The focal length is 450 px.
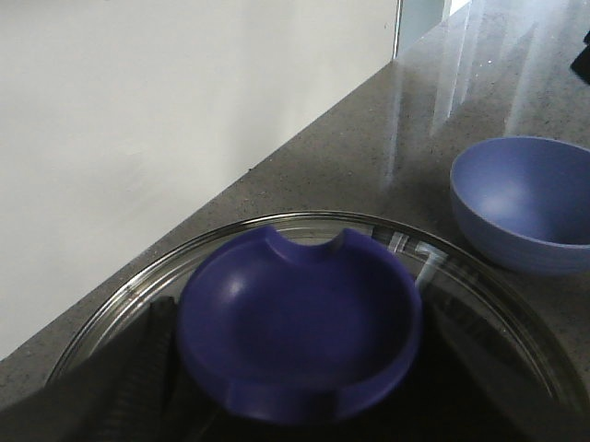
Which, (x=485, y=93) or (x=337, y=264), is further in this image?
(x=485, y=93)

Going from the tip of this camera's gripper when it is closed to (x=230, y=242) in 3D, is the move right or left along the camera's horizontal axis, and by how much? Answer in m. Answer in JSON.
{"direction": "left", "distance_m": 0.019}

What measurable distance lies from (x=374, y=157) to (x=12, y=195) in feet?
1.240

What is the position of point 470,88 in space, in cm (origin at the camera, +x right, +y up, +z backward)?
(25.7, 16.8, -67.2)

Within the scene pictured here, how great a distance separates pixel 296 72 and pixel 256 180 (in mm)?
138

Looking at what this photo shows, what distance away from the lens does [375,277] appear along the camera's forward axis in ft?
0.414

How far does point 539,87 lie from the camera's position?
0.664 m

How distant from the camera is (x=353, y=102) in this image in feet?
2.159

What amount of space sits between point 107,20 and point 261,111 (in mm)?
213

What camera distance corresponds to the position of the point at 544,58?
0.737 meters

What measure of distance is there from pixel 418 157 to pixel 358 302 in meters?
0.451

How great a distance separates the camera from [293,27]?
1.665ft

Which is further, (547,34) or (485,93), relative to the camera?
(547,34)

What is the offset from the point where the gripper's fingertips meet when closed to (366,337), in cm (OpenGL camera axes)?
(1.8, -0.1, 0.0)

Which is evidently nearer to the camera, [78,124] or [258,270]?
[258,270]

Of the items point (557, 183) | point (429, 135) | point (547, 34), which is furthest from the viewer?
point (547, 34)

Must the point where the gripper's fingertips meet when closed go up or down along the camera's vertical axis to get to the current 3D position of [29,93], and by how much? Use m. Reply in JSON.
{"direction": "up", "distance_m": 0.105}

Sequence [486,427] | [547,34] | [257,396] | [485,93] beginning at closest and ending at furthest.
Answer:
[486,427], [257,396], [485,93], [547,34]

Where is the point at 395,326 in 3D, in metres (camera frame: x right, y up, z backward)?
(0.025, -0.031, -0.115)

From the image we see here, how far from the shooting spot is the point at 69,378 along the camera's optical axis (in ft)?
0.246

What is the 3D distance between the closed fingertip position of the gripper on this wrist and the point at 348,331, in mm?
14

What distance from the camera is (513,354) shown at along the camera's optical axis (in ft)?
0.535

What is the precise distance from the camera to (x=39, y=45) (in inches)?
11.69

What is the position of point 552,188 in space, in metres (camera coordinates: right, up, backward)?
(0.246, 0.014, -0.438)

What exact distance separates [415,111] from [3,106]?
49.2 centimetres

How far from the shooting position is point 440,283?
189 mm

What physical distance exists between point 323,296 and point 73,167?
288 millimetres
